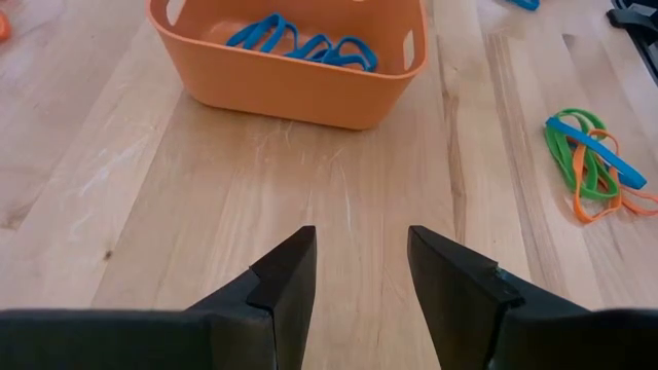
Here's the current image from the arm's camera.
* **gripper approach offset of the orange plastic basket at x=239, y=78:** 9.5 cm.
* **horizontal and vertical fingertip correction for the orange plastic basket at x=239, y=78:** Left: 6.1 cm, up: 5.0 cm.
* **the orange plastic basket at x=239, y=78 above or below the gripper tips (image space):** Above.
